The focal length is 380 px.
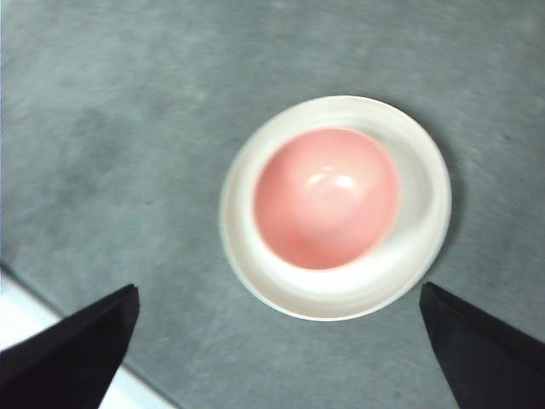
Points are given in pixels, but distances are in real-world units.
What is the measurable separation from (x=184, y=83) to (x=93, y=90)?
147 millimetres

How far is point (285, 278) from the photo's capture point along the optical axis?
34.8 centimetres

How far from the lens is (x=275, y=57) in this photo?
1.398 ft

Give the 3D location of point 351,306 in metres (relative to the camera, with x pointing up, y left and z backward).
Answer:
(-0.084, -0.059, -0.315)

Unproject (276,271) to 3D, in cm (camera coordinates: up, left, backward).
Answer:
(-6.3, 0.3, -35.3)

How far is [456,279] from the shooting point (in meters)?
0.31

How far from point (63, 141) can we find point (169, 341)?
0.31m

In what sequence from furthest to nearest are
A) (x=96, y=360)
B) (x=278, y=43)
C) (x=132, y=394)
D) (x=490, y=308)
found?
(x=278, y=43) > (x=132, y=394) > (x=490, y=308) > (x=96, y=360)

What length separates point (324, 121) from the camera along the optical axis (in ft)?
1.22

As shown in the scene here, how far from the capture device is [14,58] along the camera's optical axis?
0.61 meters

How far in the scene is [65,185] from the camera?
1.609ft

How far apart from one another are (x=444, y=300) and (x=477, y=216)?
0.24 metres

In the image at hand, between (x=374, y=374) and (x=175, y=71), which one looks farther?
(x=175, y=71)

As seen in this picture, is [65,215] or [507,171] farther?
[65,215]

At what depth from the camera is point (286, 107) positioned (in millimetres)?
405

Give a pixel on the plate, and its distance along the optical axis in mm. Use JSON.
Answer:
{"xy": [243, 235], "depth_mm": 369}

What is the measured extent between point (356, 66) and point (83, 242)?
0.36 meters

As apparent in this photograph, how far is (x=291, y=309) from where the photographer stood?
324mm
